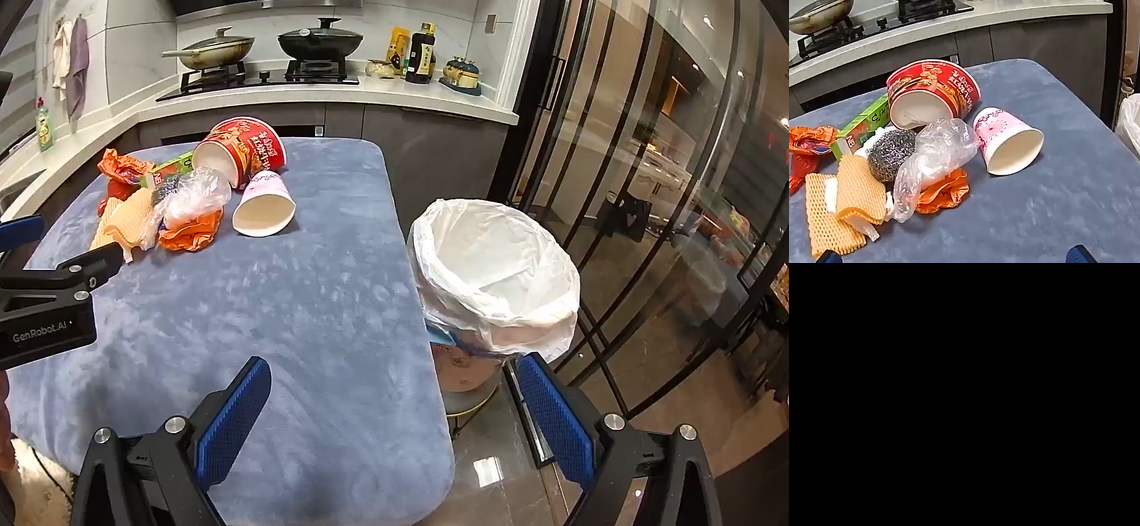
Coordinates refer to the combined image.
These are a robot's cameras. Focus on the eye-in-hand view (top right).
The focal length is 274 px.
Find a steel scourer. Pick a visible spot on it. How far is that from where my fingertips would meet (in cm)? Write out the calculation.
Where the fingertips would meet: pixel (951, 240), depth ≈ 13.1 cm
Steel scourer: pixel (891, 154), depth ≈ 32.8 cm
Forward = object depth - fingertip depth = 32.8 - 13.1 = 19.7 cm
Right of the fingertips ≈ -7.4 cm
Down from the fingertips ≈ -5.3 cm
Distance = √(forward² + right² + down²) = √(19.7² + (-7.4)² + (-5.3)²) = 21.7 cm
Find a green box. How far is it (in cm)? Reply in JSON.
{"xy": [862, 126], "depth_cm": 42.9}
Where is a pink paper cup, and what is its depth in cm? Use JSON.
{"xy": [1006, 143], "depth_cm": 32.0}
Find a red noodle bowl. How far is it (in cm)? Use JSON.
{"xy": [933, 92], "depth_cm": 36.7}
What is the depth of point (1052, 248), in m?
0.256
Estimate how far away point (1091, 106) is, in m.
1.105
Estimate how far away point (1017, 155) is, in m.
0.337
